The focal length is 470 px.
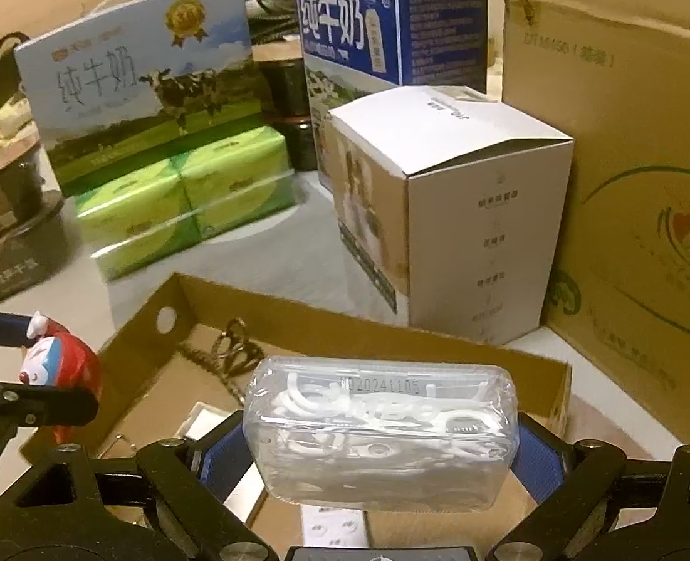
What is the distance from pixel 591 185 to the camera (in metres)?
0.289

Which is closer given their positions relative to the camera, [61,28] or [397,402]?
[397,402]

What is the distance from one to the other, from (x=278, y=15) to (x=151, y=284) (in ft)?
3.370

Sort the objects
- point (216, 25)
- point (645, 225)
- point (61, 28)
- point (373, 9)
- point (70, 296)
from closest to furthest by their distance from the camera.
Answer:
1. point (645, 225)
2. point (373, 9)
3. point (61, 28)
4. point (216, 25)
5. point (70, 296)

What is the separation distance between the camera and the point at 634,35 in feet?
0.684

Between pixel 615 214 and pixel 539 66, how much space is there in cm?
11.8

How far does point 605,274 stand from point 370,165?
0.620ft

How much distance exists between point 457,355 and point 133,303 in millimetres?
355

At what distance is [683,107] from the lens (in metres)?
0.199

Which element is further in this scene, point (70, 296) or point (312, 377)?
point (70, 296)

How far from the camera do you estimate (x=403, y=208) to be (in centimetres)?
26.3

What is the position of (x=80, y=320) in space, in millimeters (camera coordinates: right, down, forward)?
(-300, 41, 468)

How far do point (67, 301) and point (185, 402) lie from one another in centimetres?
25.6

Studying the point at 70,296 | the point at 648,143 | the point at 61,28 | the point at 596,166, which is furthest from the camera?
the point at 70,296

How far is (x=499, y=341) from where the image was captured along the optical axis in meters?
0.376

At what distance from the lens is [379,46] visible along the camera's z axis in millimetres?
367

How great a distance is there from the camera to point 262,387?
0.127m

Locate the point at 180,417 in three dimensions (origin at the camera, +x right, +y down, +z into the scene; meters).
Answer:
(-0.137, 0.110, 0.357)

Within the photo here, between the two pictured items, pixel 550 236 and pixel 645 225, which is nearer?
pixel 645 225

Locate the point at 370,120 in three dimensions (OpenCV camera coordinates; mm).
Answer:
(17, -111, 313)

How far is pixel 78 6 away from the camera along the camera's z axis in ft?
3.775

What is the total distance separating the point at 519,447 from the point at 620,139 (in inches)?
9.16

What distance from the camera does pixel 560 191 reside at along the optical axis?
0.302 meters
